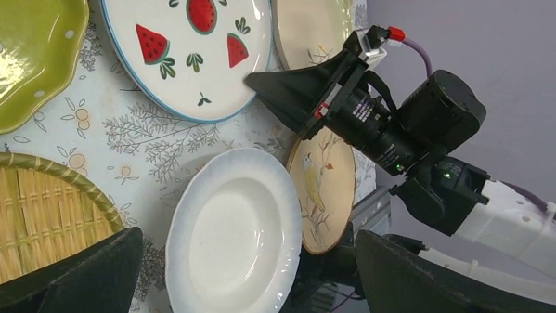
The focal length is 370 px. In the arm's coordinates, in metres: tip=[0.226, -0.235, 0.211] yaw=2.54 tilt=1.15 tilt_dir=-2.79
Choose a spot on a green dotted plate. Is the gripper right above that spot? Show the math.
Green dotted plate: at (27, 12)
Going straight down, the gripper lands at: (55, 210)
Gap right in the image ≈ -0.016 m
Gap up in the image ≈ 0.133 m
Image right, in the arm's axes = (cos(yaw), sin(yaw)) = (cos(2.54), sin(2.54)) = (-0.824, 0.566)
Image up, in the arm's axes = (-sin(yaw), cos(yaw)) = (-0.566, -0.824)
Move = gap right × image right + gap up × image up = -0.016 × (-0.824, 0.566) + 0.133 × (-0.566, -0.824) = (-0.062, -0.119) m
Target = tip + move = (0.226, -0.235) + (-0.062, -0.119) = (0.164, -0.354) m
Length of the move = √((-0.062)² + (-0.119)²) = 0.134 m
Lined up (within 0.02 m)? 0.134 ≥ 0.02, so no
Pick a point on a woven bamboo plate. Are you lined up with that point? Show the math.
Woven bamboo plate: at (32, 212)
Going straight down, the gripper lands at: (55, 210)
Gap right in the image ≈ -0.014 m
Gap up in the image ≈ 0.000 m
Image right, in the arm's axes = (cos(yaw), sin(yaw)) = (cos(2.54), sin(2.54)) = (-0.824, 0.566)
Image up, in the arm's axes = (-sin(yaw), cos(yaw)) = (-0.566, -0.824)
Move = gap right × image right + gap up × image up = -0.014 × (-0.824, 0.566) + 0.000 × (-0.566, -0.824) = (0.012, -0.008) m
Target = tip + move = (0.226, -0.235) + (0.012, -0.008) = (0.238, -0.243) m
Length of the move = √(0.012² + (-0.008)²) = 0.014 m
Lined up (within 0.02 m)? 0.014 < 0.02, so yes
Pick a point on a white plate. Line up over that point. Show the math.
White plate: at (235, 236)
Going straight down, the gripper lands at: (55, 210)
Gap right in the image ≈ 0.197 m
Gap up in the image ≈ -0.043 m
Image right, in the arm's axes = (cos(yaw), sin(yaw)) = (cos(2.54), sin(2.54)) = (-0.824, 0.566)
Image up, in the arm's axes = (-sin(yaw), cos(yaw)) = (-0.566, -0.824)
Move = gap right × image right + gap up × image up = 0.197 × (-0.824, 0.566) + (-0.043) × (-0.566, -0.824) = (-0.138, 0.147) m
Target = tip + move = (0.226, -0.235) + (-0.138, 0.147) = (0.088, -0.088) m
Length of the move = √((-0.138)² + 0.147²) = 0.202 m
Lined up before moving (within 0.02 m)? 0.202 ≥ 0.02, so no
